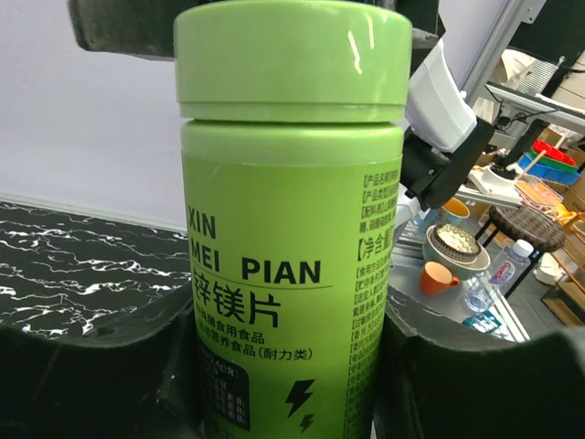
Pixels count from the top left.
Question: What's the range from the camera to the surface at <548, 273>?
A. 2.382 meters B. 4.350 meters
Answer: A. 2.382 meters

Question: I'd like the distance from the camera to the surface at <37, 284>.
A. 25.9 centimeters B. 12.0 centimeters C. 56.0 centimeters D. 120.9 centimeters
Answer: C. 56.0 centimeters

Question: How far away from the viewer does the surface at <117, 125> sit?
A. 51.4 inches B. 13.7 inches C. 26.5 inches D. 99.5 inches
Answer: C. 26.5 inches

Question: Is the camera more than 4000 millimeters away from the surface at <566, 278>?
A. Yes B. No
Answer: B. No

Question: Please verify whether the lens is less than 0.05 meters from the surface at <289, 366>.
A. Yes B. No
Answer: B. No

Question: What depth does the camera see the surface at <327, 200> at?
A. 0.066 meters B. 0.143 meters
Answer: A. 0.066 meters

